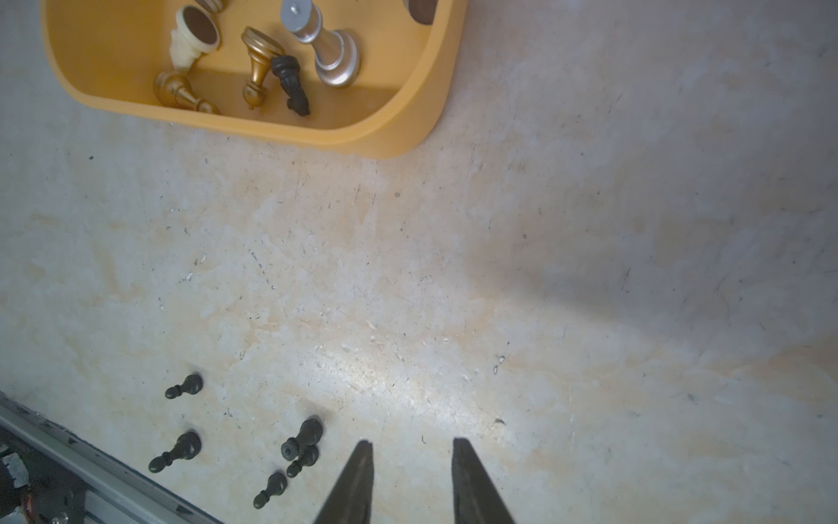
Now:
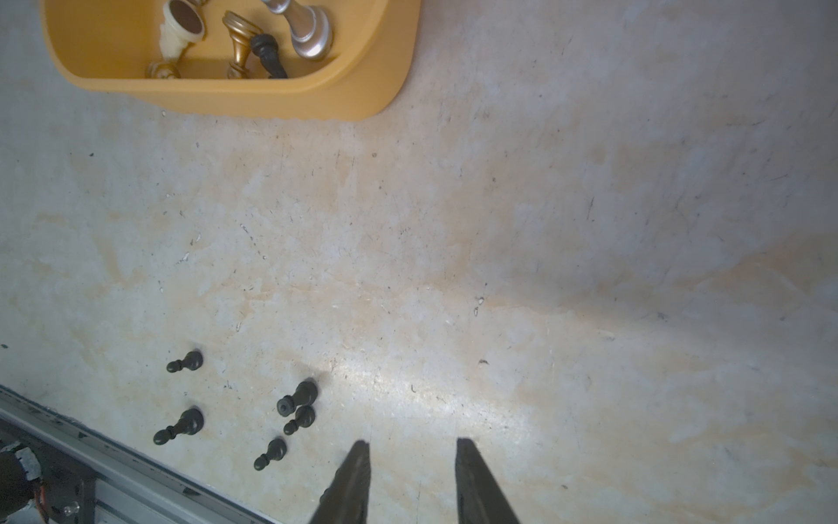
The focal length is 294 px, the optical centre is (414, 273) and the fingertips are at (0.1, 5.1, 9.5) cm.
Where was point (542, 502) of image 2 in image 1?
out of view
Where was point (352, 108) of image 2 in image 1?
[380, 152]
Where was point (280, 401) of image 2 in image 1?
[284, 444]
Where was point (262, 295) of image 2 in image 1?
[269, 325]
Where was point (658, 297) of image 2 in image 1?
[690, 379]
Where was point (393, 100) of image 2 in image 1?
[422, 141]
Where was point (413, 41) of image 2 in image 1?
[449, 82]
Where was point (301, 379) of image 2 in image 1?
[305, 416]
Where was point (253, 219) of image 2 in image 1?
[263, 246]
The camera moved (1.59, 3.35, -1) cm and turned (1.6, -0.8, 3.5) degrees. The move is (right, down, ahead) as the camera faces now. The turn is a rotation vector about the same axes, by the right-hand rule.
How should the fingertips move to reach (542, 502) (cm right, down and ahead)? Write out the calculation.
Match in image 1: out of view, so can't triangulate
Depth ~ 18.3 cm
Right of the camera ~ 8.0 cm
Down from the camera ~ 13.3 cm
Offset = (right, down, depth) - fingertips = (8.0, 13.3, 18.3) - (0.1, 5.1, 9.5) = (7.9, 8.2, 8.8) cm
Is that point where the fingertips would close? no
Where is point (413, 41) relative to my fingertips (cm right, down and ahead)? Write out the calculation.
Match in image 1: (449, 82)
Lens distortion: small
With the camera's turn undone = (449, 82) rotated by (-1.6, 0.8, -3.5) degrees = (441, 91)
Parallax in y = 91 - 41 = 50 px
Pixels from centre = 91 - 273 = -182 px
Depth = (focal length * move down - pixels from centre * move ahead) / parallax = (294 * 3.35 - (-182) * (-1)) / 50 = (984.9 - 182) / 50 = 802.9 / 50 = 16.1 cm
Right of the camera ~ 0.0 cm
Down from the camera ~ -11.9 cm
Offset = (right, down, depth) - fingertips = (0.0, -11.9, 16.1) - (0.1, 5.1, 9.5) = (-0.1, -17.0, 6.6) cm
Is that point where the fingertips would close? no
